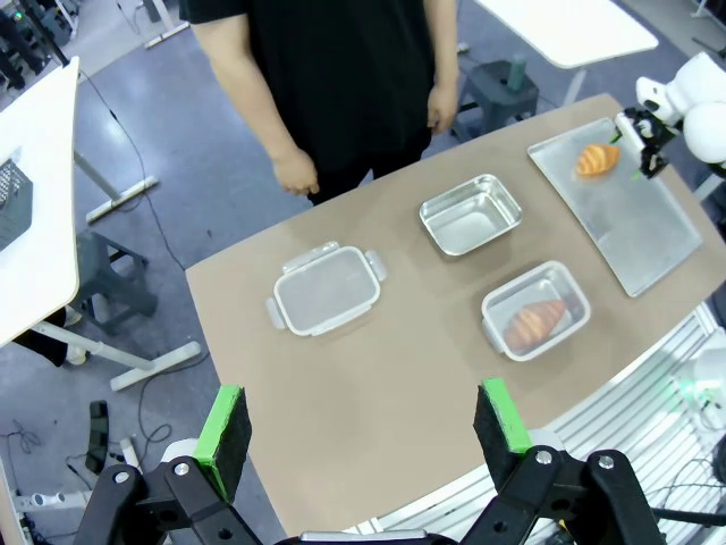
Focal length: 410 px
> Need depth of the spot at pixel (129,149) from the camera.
2144 millimetres
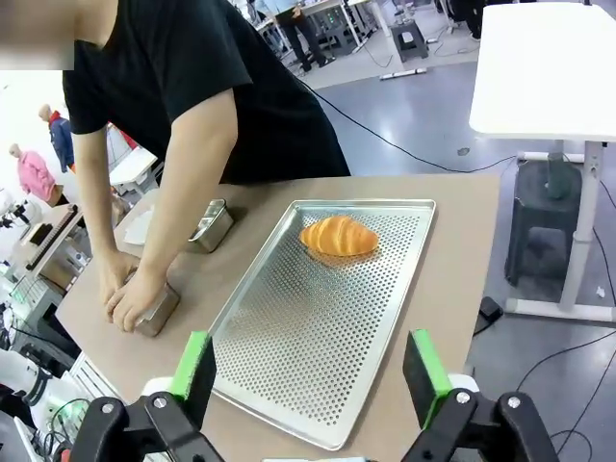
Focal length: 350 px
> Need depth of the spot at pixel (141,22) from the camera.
447 millimetres
